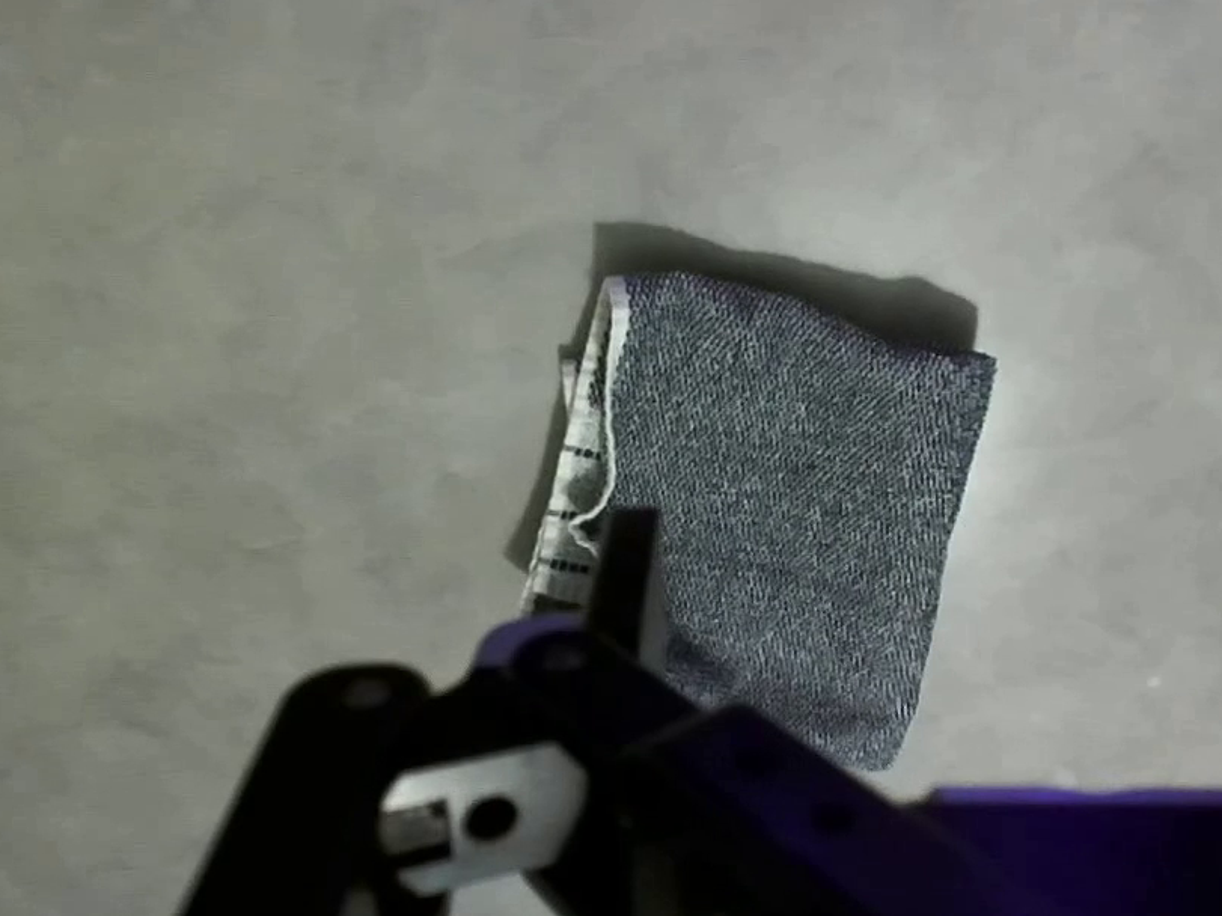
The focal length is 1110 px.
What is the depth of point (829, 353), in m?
0.52
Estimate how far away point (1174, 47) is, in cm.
50.2
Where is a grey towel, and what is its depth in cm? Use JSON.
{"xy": [764, 424], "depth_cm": 53.8}
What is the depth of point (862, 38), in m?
0.50
